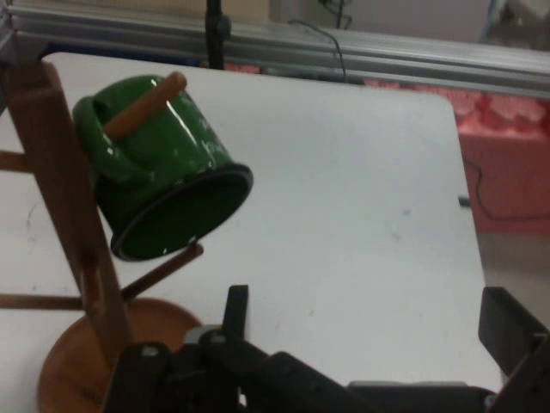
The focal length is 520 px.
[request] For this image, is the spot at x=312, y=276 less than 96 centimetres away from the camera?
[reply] yes
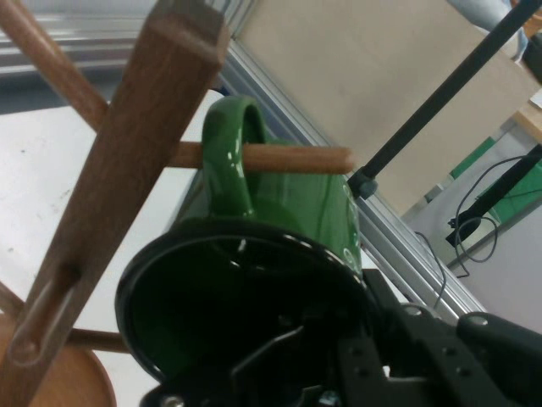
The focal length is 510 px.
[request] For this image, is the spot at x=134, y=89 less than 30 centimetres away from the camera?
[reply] yes
